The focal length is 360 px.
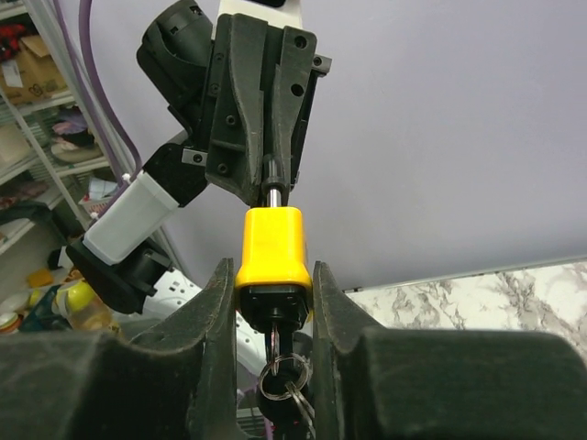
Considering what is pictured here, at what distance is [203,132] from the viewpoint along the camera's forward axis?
0.790 feet

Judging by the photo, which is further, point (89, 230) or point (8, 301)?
point (8, 301)

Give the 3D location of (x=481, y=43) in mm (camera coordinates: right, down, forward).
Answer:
(293, -283, 564)

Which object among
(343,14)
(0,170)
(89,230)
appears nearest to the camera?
(89,230)

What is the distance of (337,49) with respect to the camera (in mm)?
572

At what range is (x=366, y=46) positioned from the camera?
56.8cm

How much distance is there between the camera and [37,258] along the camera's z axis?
245.7 centimetres

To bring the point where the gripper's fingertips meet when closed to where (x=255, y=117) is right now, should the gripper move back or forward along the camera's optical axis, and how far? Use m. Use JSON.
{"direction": "forward", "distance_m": 0.040}

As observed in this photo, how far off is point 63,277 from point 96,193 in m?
0.621

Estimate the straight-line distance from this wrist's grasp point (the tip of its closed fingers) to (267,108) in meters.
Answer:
0.106

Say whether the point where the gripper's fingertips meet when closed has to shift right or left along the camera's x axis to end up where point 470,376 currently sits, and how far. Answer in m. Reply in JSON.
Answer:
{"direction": "right", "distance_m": 0.022}

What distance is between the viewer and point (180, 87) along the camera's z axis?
0.289m

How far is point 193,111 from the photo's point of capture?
30.5 centimetres

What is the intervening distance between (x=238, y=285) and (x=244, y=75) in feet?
0.436

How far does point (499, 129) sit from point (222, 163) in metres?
0.592

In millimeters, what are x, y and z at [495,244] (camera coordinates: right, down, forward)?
(425, 47, 761)

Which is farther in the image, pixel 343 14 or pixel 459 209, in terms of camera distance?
pixel 459 209

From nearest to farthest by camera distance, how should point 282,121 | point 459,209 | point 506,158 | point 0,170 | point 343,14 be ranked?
point 282,121, point 343,14, point 506,158, point 459,209, point 0,170

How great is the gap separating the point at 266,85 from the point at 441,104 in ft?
1.618

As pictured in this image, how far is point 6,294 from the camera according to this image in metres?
2.223

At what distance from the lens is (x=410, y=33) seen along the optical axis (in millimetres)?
557

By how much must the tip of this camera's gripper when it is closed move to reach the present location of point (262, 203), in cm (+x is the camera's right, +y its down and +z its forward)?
(-0.9, -2.9, 2.0)

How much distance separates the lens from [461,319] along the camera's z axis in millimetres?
660

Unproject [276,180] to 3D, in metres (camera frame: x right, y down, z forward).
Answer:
(-0.009, -0.019, 0.162)

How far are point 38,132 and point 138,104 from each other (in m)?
1.937

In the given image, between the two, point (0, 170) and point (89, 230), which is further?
point (0, 170)

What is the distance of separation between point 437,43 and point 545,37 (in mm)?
168
